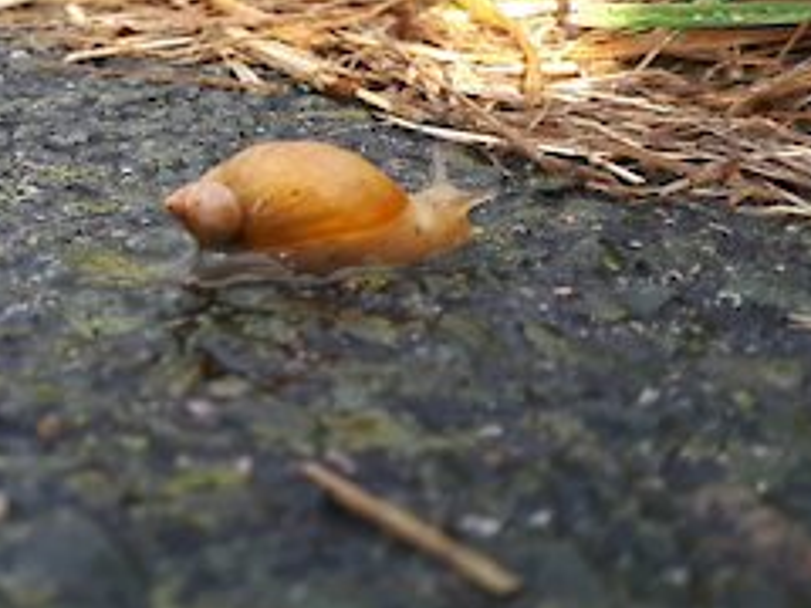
(1) distance camera the amber snail shell at (319,211)
Roughly is fine. Don't use digits.
Solution: Fifteen centimetres
(2) Please report the distance between the lens and the brown twig at (413,532). Roughly is fine. Don't use digits.
Solution: Twelve centimetres
(3) I'd like the distance from the camera to the point at (626,342). Roughly is fine. Don't use digits.
Solution: Fourteen centimetres
(4) For this photo, is the point at (332,204) or the point at (417,440) closer to the camera?
Solution: The point at (417,440)
(5) How far away does the point at (451,447) sit from the point where this was shot? Roughly is fine. Don't use digits.
Solution: Thirteen centimetres
